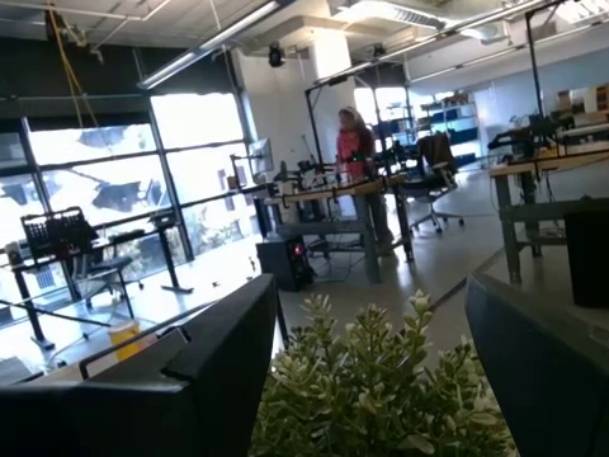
depth of the leafy potted plant at (376,386)
Tell me briefly. -> About 0.17 m.
camera to the surface at (85,83) distance pls
Tell me briefly. -> Approximately 4.12 m.
How far away does the surface at (484,46) sit from the point where this was shot? Tell me briefly. -> About 4.25 m.
What's the depth to the surface at (184,121)? Answer in a sentence. -> I'd say 4.51 m.
Check whether the distance from the camera to the surface at (273,94) is below 10 m. -> yes
How far off is the surface at (231,33) from whoever took this picture? Tell me briefly. -> Approximately 3.50 m.
